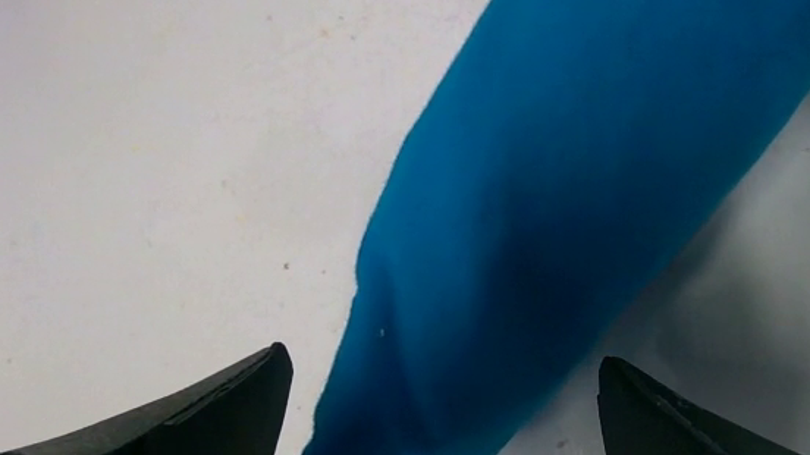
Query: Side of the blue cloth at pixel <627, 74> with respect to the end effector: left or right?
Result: Right, I think.
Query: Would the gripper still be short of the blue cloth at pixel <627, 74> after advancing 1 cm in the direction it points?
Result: Yes.
